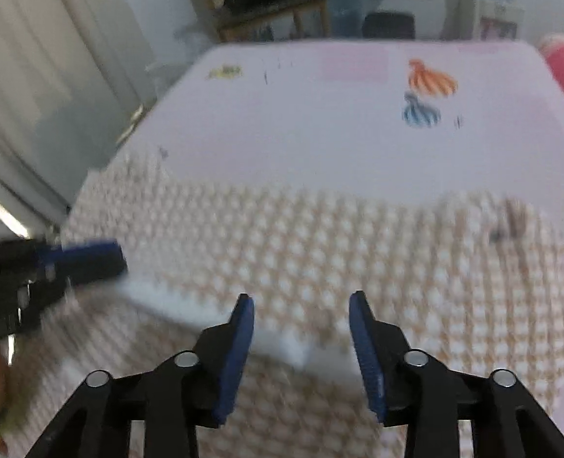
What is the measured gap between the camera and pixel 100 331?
190 mm

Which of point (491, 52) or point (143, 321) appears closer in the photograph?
point (143, 321)

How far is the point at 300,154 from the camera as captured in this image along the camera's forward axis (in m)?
0.282

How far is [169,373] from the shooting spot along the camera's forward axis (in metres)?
0.070

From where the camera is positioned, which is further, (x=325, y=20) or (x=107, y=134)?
(x=107, y=134)

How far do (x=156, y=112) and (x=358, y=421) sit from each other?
1.538ft

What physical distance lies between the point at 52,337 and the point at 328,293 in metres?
0.260

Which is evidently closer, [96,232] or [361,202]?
[361,202]

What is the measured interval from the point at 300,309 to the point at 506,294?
121 millimetres

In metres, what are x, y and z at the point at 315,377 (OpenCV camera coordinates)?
(0.017, 0.080, 0.148)

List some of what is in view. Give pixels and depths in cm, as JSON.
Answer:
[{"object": "bed sheet", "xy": [319, 128], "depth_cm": 29.7}, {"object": "checked garment", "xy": [343, 250], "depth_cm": 17.5}]

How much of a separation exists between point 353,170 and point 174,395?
0.756ft

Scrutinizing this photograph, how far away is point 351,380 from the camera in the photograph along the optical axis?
14.2 centimetres

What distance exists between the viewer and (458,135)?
24.6cm

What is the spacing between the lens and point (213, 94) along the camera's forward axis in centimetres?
39.3

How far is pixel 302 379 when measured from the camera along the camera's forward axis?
5.88 inches

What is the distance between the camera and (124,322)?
0.193 meters

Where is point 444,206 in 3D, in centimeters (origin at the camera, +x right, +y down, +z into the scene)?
(10.7, -1.5, 17.8)
